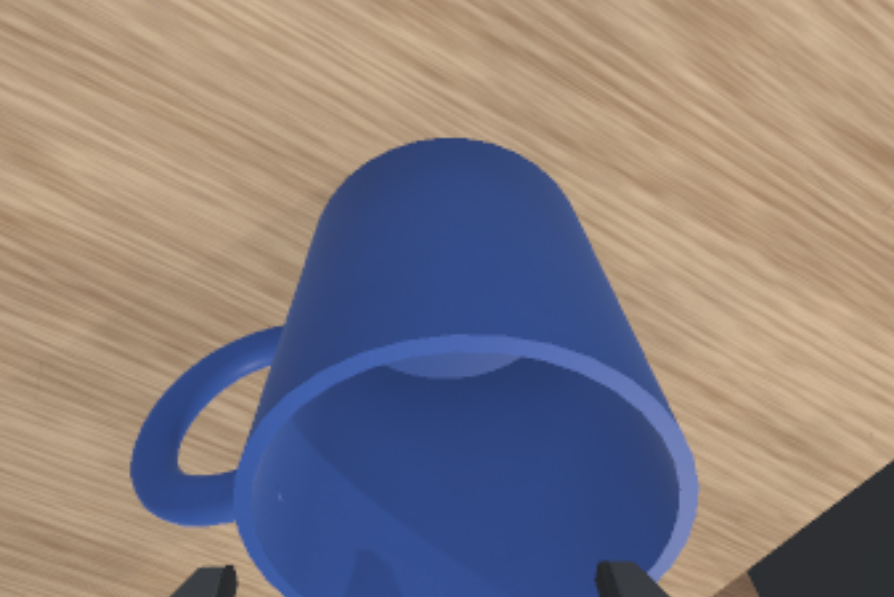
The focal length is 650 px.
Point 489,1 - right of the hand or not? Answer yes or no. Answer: yes
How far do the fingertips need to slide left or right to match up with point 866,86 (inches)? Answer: right: 4.3 inches
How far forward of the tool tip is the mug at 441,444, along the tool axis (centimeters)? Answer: 6.4 centimeters
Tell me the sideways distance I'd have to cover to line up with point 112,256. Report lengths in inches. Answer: left: 3.4 inches
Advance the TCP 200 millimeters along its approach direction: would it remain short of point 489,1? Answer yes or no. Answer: no
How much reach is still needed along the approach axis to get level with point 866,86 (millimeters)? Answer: 93 millimeters
